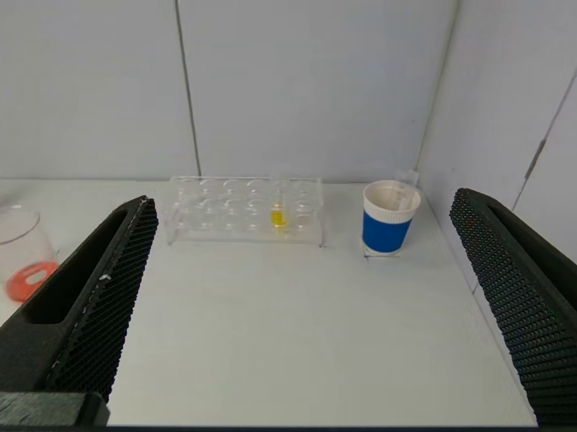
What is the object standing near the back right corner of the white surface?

It is a white cup with a wide blue band, with something clear sticking out of the top.

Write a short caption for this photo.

Clear rack and cup on a white surface

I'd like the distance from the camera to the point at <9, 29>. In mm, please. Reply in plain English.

It's 570 millimetres away.

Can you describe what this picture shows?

Between two dark gripper fingers, a white surface enclosed by pale walls holds a clear rack with something yellow in it, a blue and white cup, and a clear container with an orange-red part at the left edge.

